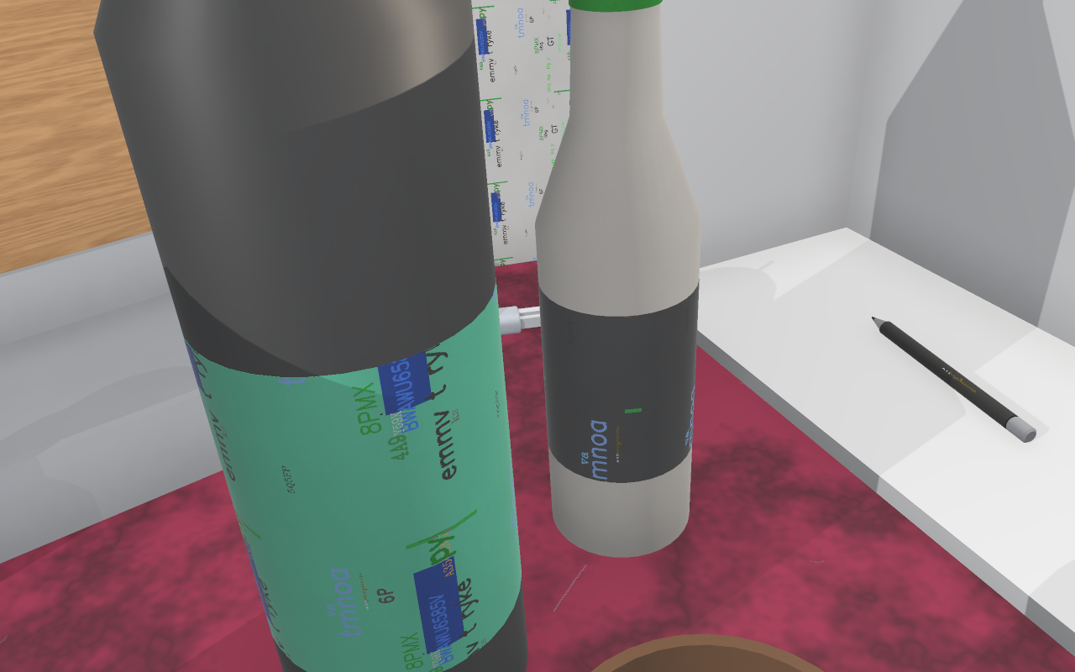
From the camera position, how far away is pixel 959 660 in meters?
0.328

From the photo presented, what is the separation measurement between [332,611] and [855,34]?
450mm

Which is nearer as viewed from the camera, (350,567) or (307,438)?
(307,438)

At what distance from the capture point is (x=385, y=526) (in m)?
0.251

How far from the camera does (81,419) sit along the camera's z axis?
480 mm

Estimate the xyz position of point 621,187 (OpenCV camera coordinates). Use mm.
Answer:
(28, -49, 303)

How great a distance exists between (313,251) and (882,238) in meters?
0.466

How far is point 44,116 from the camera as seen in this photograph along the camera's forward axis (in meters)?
0.605

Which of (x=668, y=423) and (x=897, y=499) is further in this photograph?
(x=897, y=499)

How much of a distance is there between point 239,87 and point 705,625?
0.846 ft

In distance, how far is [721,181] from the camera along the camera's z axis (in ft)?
1.803

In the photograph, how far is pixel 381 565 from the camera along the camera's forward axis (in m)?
0.258

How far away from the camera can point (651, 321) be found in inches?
12.69

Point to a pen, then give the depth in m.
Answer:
(957, 381), 0.445 m

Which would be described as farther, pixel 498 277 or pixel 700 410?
pixel 498 277

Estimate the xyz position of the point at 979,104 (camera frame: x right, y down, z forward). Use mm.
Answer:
(236, -123, 491)

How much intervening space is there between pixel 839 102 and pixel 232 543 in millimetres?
424

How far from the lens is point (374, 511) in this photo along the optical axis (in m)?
0.248
